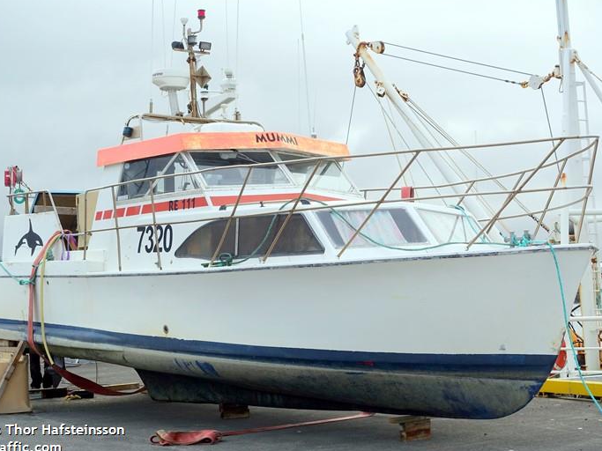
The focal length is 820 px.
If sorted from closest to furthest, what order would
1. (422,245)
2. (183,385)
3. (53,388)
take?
1. (422,245)
2. (183,385)
3. (53,388)

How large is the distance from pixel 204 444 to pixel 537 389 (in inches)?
121

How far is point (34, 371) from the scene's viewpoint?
12.4 m

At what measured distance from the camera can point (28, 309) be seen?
10.6 meters

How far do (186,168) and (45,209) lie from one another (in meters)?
3.40

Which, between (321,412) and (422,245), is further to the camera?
(321,412)

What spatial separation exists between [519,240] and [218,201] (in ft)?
11.0

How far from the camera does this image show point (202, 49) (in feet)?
40.5

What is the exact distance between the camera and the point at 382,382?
740 cm

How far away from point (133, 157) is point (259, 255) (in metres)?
2.87

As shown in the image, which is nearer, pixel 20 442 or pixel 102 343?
pixel 20 442

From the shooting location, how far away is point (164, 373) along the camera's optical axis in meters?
9.27

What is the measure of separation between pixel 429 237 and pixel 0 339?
249 inches

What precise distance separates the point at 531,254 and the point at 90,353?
5493 mm

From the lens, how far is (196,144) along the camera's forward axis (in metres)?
9.56

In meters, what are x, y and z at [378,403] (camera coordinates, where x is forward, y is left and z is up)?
(7.72, -0.72, -1.67)

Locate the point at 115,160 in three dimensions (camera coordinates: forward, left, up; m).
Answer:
(10.50, 2.38, 0.83)

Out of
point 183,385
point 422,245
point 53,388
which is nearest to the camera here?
point 422,245

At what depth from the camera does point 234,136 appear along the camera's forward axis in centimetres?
966

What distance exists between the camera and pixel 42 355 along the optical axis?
1051 centimetres

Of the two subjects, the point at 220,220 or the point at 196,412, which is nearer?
the point at 220,220

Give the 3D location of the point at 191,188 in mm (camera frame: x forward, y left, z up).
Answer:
(9259, 1230, 412)

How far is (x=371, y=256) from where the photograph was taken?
7.54m
